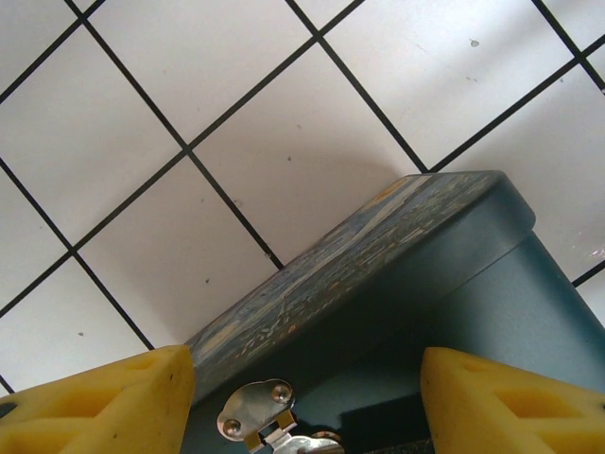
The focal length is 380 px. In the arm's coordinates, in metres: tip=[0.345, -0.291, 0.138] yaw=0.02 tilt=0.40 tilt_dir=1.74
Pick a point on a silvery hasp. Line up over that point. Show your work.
Silvery hasp: pixel (253, 414)
Spot straight below the gripper: (306, 365)
Offset right in the image ≈ -0.013 m
Offset up in the image ≈ -0.013 m
Image right, in the arm's axes = (cos(yaw), sin(yaw)) = (cos(0.02), sin(0.02)) = (1.000, 0.020)
Image up, in the arm's axes = (-sin(yaw), cos(yaw)) = (-0.020, 1.000)
Move = offset right × image right + offset up × image up = -0.013 × (1.000, 0.020) + (-0.013) × (-0.020, 1.000) = (-0.013, -0.013) m
Target = tip + move = (0.345, -0.291) + (-0.013, -0.013) = (0.332, -0.304) m
Distance to move = √((-0.013)² + (-0.013)²) = 0.018 m
Lined up before the move (within 0.02 m)? 0.018 < 0.02, so yes
